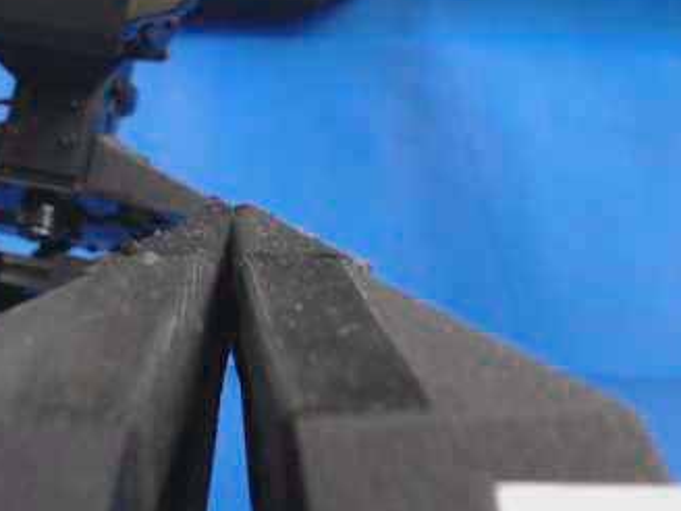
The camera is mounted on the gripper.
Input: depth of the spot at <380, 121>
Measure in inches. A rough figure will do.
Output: 26 in.
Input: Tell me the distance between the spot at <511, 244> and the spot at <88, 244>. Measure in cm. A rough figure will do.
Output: 24 cm.
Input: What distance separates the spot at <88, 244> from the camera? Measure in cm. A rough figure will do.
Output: 40 cm.
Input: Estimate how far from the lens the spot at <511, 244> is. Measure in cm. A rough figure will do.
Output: 58 cm.
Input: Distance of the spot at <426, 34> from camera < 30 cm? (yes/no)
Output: No.
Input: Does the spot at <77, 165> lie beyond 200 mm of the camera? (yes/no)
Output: Yes.
